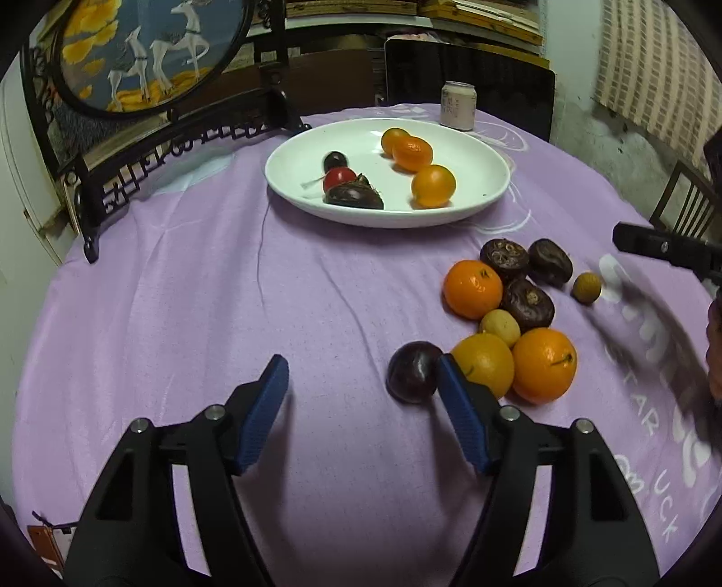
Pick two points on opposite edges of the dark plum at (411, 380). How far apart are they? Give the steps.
Actual size ≈ 3.2 cm
Opposite edges: (407, 404), (418, 340)
Apparent size = √((418 − 407)² + (404 − 340)²) = 65 px
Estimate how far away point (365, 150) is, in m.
0.330
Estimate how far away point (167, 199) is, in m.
0.307
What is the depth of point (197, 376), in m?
0.141
